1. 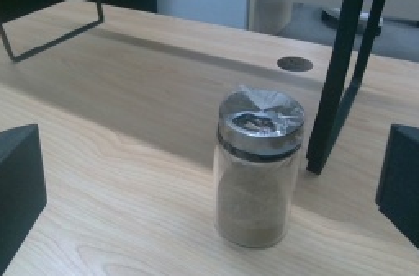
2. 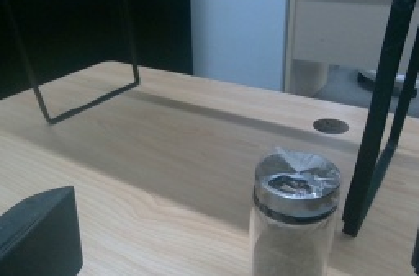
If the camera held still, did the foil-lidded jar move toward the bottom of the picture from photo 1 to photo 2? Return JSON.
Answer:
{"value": "yes"}
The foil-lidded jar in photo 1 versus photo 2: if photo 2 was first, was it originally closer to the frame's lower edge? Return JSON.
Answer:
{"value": "yes"}
